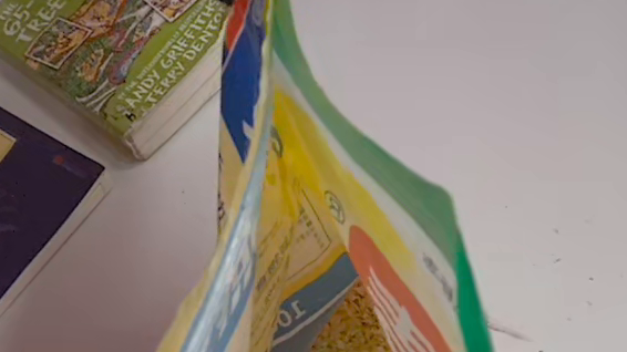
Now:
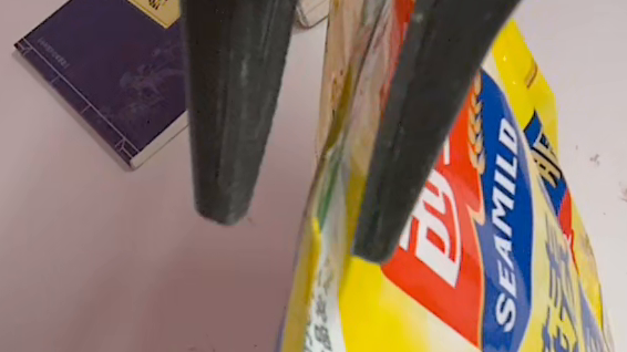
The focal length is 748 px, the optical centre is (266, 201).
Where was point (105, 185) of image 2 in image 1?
out of view
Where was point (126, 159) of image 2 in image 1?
out of view
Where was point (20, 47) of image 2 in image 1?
out of view
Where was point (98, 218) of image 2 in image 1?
out of view
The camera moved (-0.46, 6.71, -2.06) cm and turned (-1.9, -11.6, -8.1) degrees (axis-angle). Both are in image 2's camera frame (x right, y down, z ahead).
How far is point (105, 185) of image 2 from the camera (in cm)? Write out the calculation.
Same point in image 1: out of view, so can't triangulate
Depth: about 49.0 cm
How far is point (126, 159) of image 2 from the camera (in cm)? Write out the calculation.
Same point in image 1: out of view, so can't triangulate
Depth: about 49.3 cm
